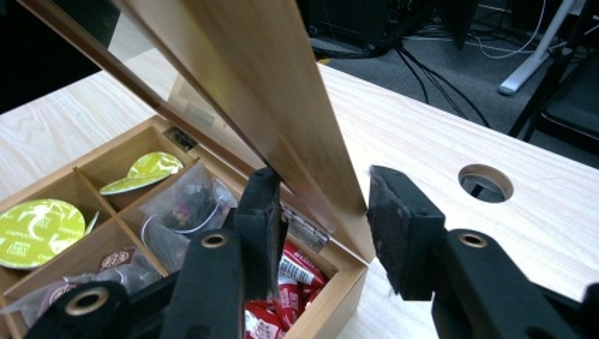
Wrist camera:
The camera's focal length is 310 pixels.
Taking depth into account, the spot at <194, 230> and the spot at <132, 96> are 31.5 cm apart.
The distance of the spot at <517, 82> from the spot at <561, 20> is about 32.2 cm.
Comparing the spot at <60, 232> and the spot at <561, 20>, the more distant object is the spot at <561, 20>.
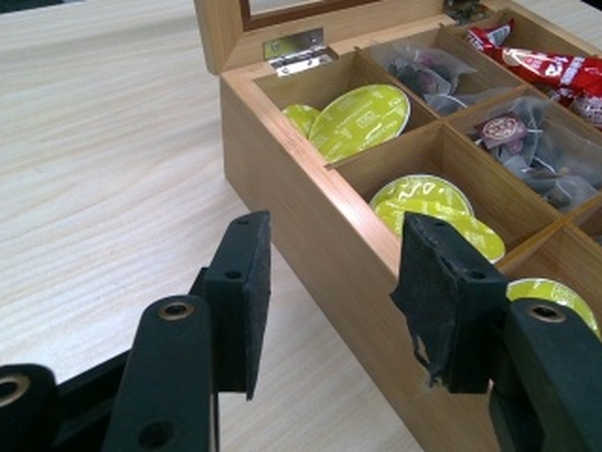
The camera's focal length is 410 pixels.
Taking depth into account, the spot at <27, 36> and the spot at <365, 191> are 32.4 cm apart.
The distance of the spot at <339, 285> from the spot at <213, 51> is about 12.8 cm.
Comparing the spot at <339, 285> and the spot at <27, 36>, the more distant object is the spot at <27, 36>.
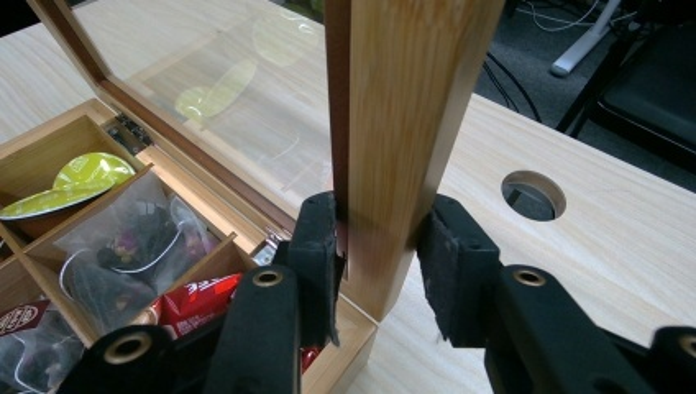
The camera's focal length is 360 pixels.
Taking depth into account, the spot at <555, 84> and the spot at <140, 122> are 154.7 cm apart.
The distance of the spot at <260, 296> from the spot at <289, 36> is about 40.4 cm.
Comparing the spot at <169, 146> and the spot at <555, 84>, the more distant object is the spot at <555, 84>.
